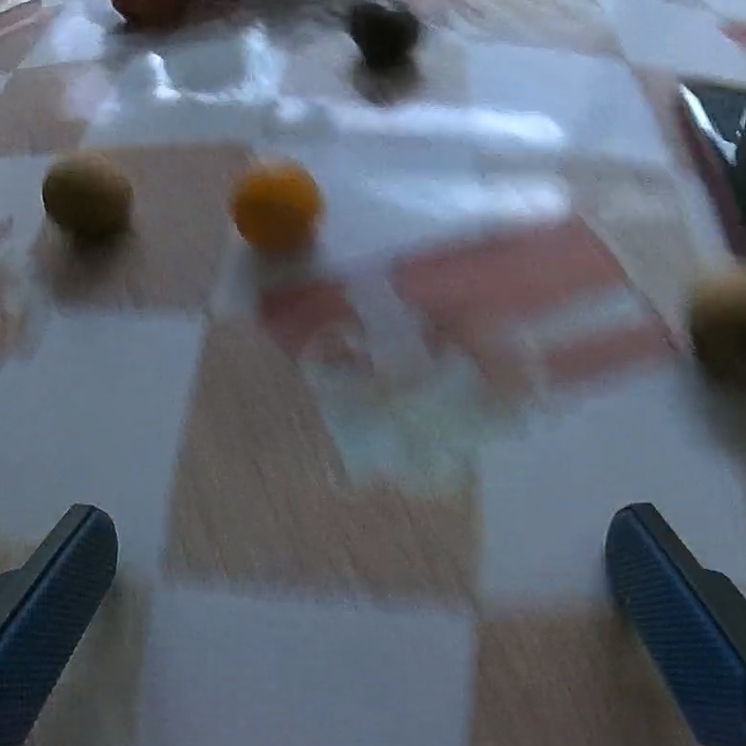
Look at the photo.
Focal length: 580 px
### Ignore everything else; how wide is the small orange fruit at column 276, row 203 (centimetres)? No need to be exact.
2 cm

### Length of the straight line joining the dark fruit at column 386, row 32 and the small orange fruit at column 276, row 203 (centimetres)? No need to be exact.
8 cm

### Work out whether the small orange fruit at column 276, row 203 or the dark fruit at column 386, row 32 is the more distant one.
The dark fruit

